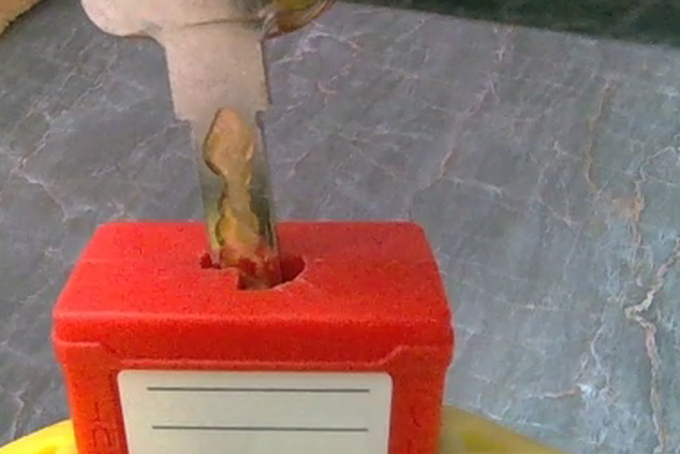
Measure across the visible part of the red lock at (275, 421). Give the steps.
Real size ≈ 3.7 cm
Opposite edges: (74, 421), (438, 421)
Size in the image = 438 − 74 = 364 px
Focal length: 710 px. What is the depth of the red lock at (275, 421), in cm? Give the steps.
Depth = focal length × real size ÷ size in the image = 710 × 3.7 ÷ 364 = 7.2 cm
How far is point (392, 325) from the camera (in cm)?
6.8
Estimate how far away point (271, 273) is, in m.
0.076
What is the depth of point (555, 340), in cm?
24.6
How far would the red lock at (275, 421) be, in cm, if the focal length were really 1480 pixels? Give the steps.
Depth = focal length × real size ÷ size in the image = 1480 × 3.7 ÷ 364 = 15.0 cm
